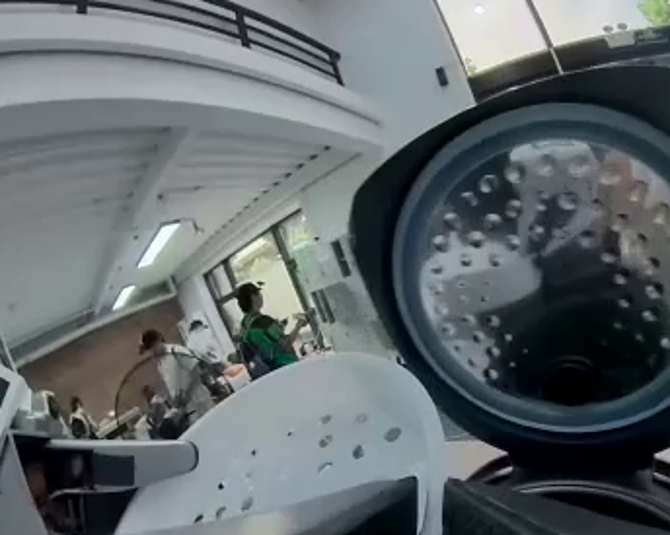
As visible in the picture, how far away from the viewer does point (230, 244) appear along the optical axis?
5.318m

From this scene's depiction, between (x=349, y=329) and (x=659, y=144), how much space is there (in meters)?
3.410

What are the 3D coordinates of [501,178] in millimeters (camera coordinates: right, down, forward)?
(94, -58, 157)

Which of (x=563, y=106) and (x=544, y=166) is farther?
(x=544, y=166)

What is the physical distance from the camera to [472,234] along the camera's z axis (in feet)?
0.594

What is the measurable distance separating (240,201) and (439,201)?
439.4cm

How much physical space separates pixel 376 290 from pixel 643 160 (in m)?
0.194

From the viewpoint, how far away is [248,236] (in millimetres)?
5023

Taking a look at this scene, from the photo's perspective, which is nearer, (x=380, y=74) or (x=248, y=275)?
(x=380, y=74)

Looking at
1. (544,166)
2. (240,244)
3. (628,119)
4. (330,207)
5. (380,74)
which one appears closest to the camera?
(628,119)

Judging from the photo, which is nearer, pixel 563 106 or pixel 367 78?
pixel 563 106

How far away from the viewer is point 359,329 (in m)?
3.326

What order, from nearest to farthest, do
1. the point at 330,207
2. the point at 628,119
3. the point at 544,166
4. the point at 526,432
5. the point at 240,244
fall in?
the point at 628,119, the point at 544,166, the point at 526,432, the point at 330,207, the point at 240,244

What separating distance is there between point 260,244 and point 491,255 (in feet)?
17.077

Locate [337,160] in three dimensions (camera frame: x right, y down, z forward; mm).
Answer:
(-1, -1230, 3507)

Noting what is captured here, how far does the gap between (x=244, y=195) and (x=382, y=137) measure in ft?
6.391

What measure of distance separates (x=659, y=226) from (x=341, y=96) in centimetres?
295.1

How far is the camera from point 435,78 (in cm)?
277.5

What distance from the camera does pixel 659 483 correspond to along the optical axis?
0.090 metres

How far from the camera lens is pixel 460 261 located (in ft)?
0.631

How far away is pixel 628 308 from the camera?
0.122 m

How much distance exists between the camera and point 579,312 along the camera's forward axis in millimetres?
145

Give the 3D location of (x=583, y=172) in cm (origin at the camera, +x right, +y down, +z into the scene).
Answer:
(12.7, -6.1, 12.4)
